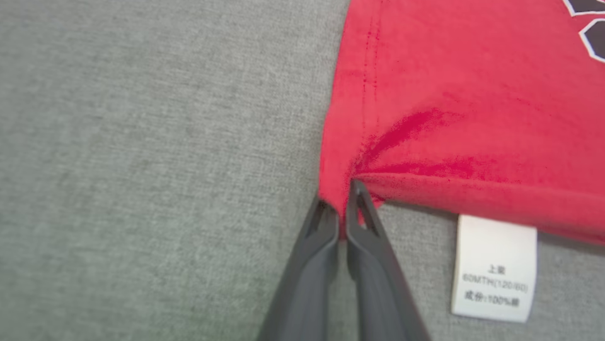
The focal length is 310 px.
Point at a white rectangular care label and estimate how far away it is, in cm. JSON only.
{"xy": [494, 268], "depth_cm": 9.9}
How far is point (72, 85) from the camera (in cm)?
11.0
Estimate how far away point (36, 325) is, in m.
0.076
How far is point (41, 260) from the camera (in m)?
0.082
